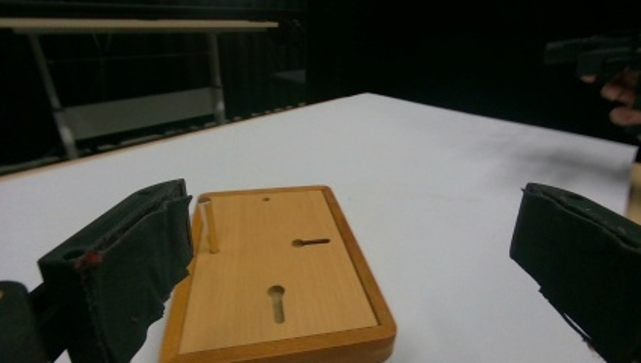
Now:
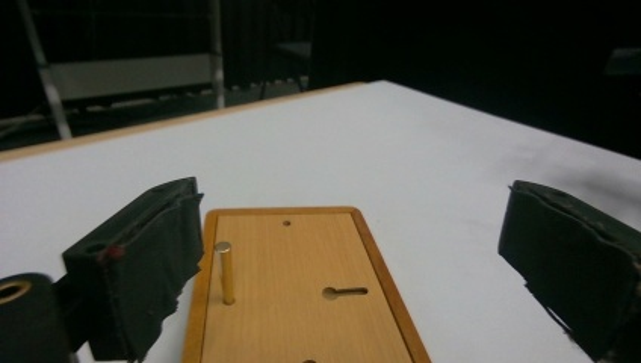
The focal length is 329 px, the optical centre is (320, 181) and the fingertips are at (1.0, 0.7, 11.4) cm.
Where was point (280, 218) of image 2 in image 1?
[260, 196]
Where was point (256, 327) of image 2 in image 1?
[235, 267]
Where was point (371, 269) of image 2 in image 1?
[334, 226]
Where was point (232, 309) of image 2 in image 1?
[216, 256]
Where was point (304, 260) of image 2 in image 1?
[278, 223]
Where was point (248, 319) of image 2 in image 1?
[229, 263]
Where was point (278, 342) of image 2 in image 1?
[252, 276]
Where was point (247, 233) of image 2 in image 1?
[231, 207]
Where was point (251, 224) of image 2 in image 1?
[236, 201]
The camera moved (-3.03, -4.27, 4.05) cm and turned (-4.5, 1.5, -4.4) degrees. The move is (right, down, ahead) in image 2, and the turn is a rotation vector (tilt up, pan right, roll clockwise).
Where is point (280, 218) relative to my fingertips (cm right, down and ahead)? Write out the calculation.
Match in image 1: (260, 196)
Lens distortion: small
With the camera's turn undone = (260, 196) rotated by (4.5, -1.5, 4.4) degrees = (251, 165)
Shift in y = 165 - 218 = -53 px
Pixels from centre = 165 - 181 = -16 px
Depth = (focal length × move down - pixels from centre × move ahead) / shift = (329 × (-4.27) - (-16) × 4.05) / (-53) = (-1404.83 - (-64.8)) / (-53) = -1340.03 / (-53) = 25.3 cm
Right of the camera = (x - centre x) × depth / focal length = (280 - 320) × 25.3 / 329 = -3.1 cm
Down from the camera = (y - centre y) × depth / focal length = (218 - 181) × 25.3 / 329 = 2.8 cm
Offset = (right, down, depth) - fingertips = (-3.1, 2.8, 25.3) - (1.0, 0.7, 11.4) = (-4.1, 2.1, 13.9) cm
If I closed now, would that point be between the fingertips? no
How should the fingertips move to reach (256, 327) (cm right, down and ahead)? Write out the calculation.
Match in image 1: (235, 267)
Lens distortion: small
With the camera's turn undone = (235, 267) rotated by (4.5, -1.5, 4.4) degrees = (222, 233)
Shift in y = 233 - 327 = -94 px
Pixels from centre = 233 - 181 = 52 px
Depth = (focal length × move down - pixels from centre × move ahead) / shift = (329 × (-4.27) - 52 × 4.05) / (-94) = (-1404.83 - 210.6) / (-94) = -1615.43 / (-94) = 17.2 cm
Right of the camera = (x - centre x) × depth / focal length = (256 - 320) × 17.2 / 329 = -3.3 cm
Down from the camera = (y - centre y) × depth / focal length = (327 - 181) × 17.2 / 329 = 7.6 cm
Offset = (right, down, depth) - fingertips = (-3.3, 7.6, 17.2) - (1.0, 0.7, 11.4) = (-4.3, 6.9, 5.8) cm
If I closed now, would that point be between the fingertips? no
